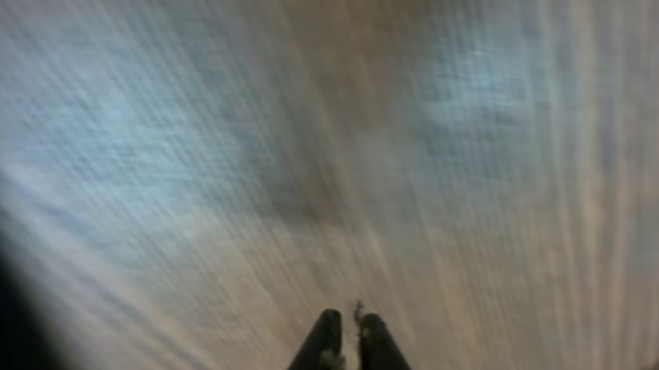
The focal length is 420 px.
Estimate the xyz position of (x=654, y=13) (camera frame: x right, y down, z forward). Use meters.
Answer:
(0.071, -0.037, 0.085)

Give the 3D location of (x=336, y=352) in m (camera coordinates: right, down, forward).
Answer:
(0.001, 0.031, 0.076)

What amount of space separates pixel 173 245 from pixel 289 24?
7.5 centimetres

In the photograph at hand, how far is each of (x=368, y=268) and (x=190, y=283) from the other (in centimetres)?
5.7

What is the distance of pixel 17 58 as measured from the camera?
0.314ft

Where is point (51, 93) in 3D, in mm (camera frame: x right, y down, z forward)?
(-65, -21, 100)

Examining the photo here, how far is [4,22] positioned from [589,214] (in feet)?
0.503

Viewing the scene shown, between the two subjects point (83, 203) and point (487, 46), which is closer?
point (487, 46)

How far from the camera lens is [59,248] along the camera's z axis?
0.128m

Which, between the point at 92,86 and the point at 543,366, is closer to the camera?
the point at 92,86

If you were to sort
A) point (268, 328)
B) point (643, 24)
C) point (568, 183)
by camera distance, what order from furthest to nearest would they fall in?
point (268, 328), point (568, 183), point (643, 24)

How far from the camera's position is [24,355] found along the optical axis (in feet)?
0.523

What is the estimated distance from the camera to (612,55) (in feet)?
0.296

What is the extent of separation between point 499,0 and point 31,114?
111 mm

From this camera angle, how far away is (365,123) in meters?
0.102

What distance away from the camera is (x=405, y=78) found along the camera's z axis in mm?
95

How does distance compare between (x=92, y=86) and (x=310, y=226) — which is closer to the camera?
(x=92, y=86)

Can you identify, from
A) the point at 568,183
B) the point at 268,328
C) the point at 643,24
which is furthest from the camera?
the point at 268,328

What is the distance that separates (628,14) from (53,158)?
0.141 meters

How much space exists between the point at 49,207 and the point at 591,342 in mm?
188

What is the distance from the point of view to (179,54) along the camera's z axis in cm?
9.4

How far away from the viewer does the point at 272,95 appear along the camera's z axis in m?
0.099

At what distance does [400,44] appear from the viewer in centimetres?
9.1
